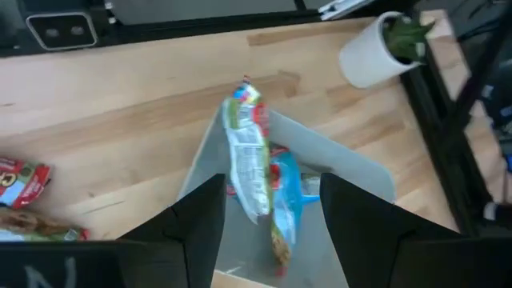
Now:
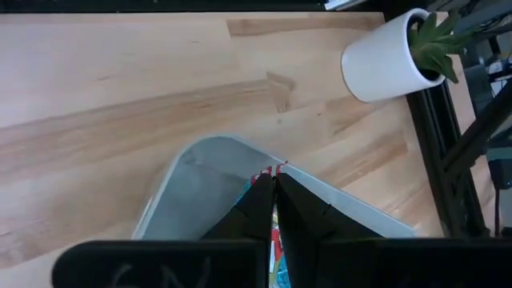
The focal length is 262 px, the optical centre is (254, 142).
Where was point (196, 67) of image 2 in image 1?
[227, 68]
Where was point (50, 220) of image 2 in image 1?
[144, 162]
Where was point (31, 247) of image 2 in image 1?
[136, 177]
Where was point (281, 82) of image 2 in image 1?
[289, 75]
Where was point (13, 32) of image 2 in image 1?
[123, 54]
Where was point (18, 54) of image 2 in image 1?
[125, 66]
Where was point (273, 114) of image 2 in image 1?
[283, 99]
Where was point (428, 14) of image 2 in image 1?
[397, 15]
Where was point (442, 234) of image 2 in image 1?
[444, 200]
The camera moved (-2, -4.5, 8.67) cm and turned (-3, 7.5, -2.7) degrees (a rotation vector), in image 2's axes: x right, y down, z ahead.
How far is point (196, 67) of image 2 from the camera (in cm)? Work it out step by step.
Same point in image 1: (227, 68)
Lens distortion: small
Without the rotation = (227, 68) rotated by (3, -7.5, 2.7) degrees = (195, 49)
Shift in y = 49 − 67 = -18 px
Pixels from centre = 49 − 142 = -93 px
Depth = (focal length × move down − pixels from centre × move ahead) ÷ shift = (262 × (-4.5) − (-93) × 8.67) ÷ (-18) = (-1179 − (-806.31)) ÷ (-18) = -372.69 ÷ (-18) = 20.7 cm
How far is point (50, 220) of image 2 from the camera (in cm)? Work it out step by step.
Same point in image 1: (144, 162)
Lens distortion: small
Without the rotation = (144, 162) rotated by (3, -7.5, 2.7) degrees = (101, 143)
Shift in y = 143 − 220 = -77 px
Pixels from centre = 143 − 142 = 1 px
Depth = (focal length × move down − pixels from centre × move ahead) ÷ shift = (262 × (-4.5) − 1 × 8.67) ÷ (-77) = (-1179 − 8.67) ÷ (-77) = -1187.67 ÷ (-77) = 15.4 cm
